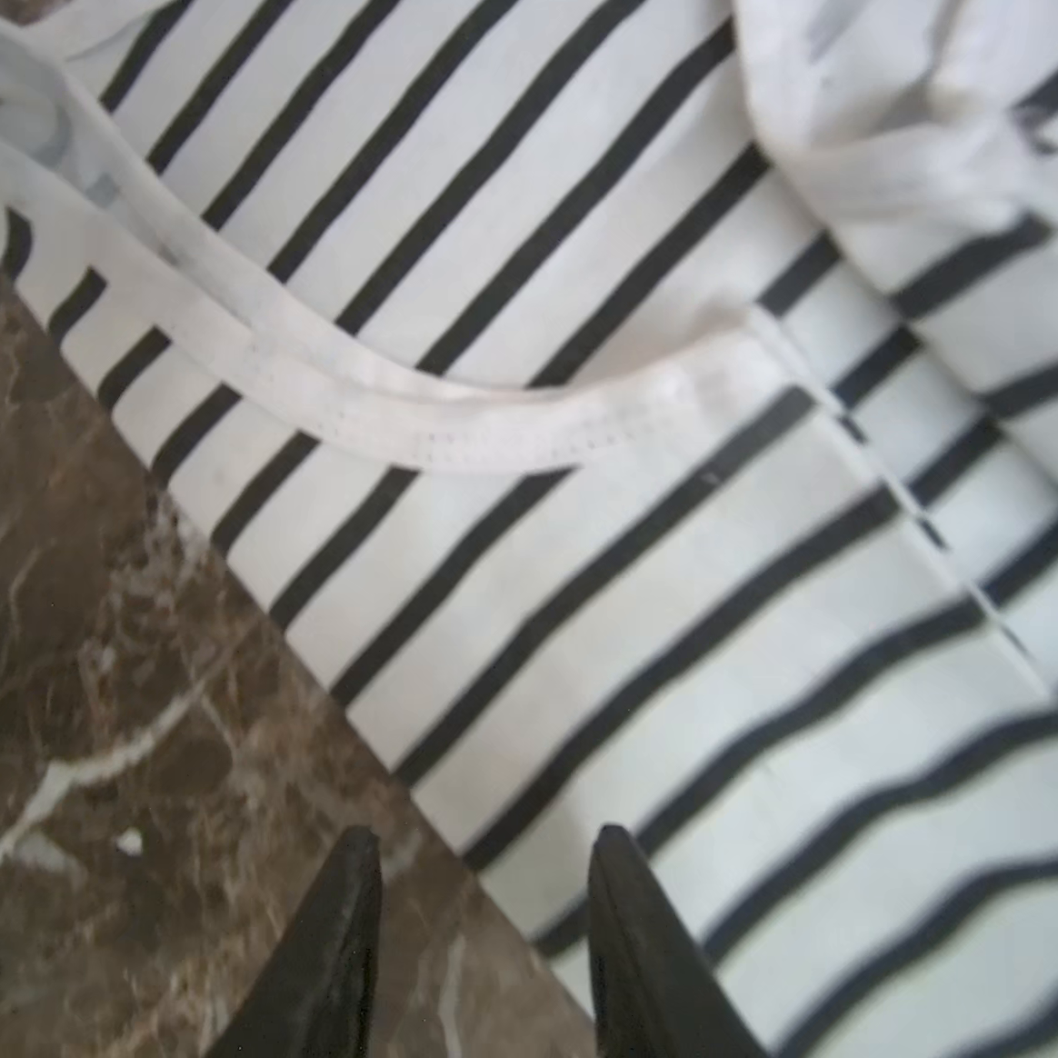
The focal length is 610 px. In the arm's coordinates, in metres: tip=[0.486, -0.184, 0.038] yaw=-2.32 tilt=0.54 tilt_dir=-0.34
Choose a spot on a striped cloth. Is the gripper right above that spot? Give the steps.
Striped cloth: at (778, 514)
Where the gripper would land: (504, 811)
Error right in the picture ≈ 0.046 m
Error up in the picture ≈ 0.049 m
Picture right, in the arm's axes = (cos(yaw), sin(yaw)) = (cos(-2.32), sin(-2.32)) = (-0.681, -0.732)
Picture up, in the arm's axes = (-sin(yaw), cos(yaw)) = (0.732, -0.681)
Move = error right × picture right + error up × picture up = 0.046 × (-0.681, -0.732) + 0.049 × (0.732, -0.681) = (0.005, -0.067) m
New position = tip + move = (0.486, -0.184) + (0.005, -0.067) = (0.491, -0.251) m
Length of the move = √(0.005² + (-0.067)²) = 0.067 m
Lined up (within 0.02 m)? 0.067 ≥ 0.02, so no
